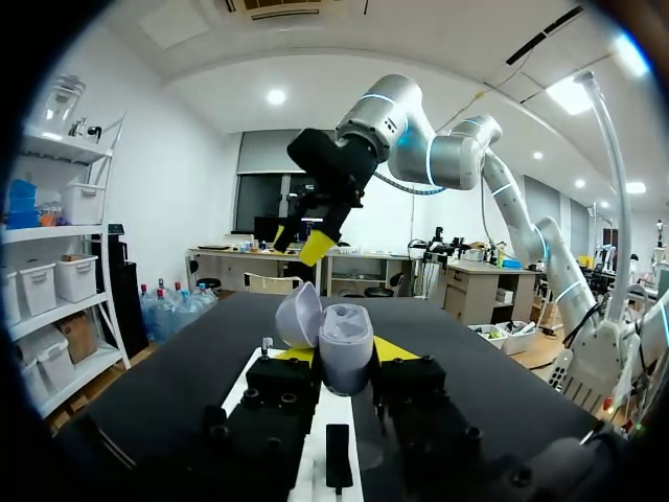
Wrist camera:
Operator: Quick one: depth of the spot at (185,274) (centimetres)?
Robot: Roughly 212.0 centimetres.
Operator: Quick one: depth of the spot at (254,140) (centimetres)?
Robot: Roughly 277.5 centimetres.
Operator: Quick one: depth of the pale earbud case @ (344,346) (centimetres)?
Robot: Roughly 9.2 centimetres.
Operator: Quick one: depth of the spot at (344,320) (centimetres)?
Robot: Roughly 10.9 centimetres.
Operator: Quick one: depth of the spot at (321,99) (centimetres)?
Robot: Roughly 199.9 centimetres.
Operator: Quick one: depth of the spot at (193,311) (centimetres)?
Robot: Roughly 133.2 centimetres.
